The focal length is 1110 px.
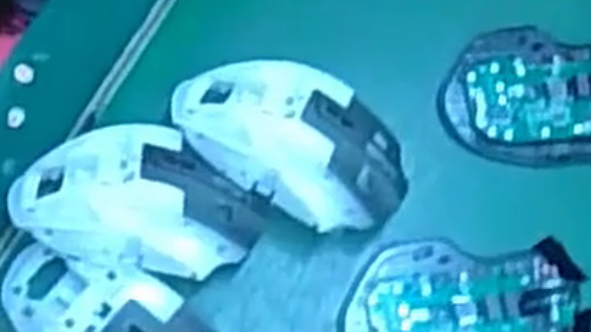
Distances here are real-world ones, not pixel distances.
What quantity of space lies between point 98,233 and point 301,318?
11.0cm

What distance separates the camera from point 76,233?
48.6 centimetres

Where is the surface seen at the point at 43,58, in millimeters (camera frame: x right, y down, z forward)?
(-128, -55, 559)

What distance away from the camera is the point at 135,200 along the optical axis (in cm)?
48.5

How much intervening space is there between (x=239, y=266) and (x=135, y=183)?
0.07m

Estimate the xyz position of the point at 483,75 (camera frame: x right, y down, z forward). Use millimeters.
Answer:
(96, -46, 577)

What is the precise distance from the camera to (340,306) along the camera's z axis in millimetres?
537

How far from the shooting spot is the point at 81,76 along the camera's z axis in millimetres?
557

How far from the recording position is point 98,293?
19.46 inches

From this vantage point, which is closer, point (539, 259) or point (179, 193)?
point (179, 193)

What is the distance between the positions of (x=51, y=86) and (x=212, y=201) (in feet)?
0.37

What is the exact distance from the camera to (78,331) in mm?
490

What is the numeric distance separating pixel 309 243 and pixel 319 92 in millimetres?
74

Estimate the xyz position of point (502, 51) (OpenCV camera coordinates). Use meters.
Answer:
(0.107, -0.060, 0.585)

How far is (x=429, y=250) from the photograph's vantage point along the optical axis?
550 mm

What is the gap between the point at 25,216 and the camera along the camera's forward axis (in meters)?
0.50

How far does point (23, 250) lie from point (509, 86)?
10.15 inches

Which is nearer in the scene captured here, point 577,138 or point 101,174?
point 101,174

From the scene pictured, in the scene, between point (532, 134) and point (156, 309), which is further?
point (532, 134)

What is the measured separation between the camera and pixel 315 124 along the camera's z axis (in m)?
0.52

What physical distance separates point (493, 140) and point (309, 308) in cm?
12.9
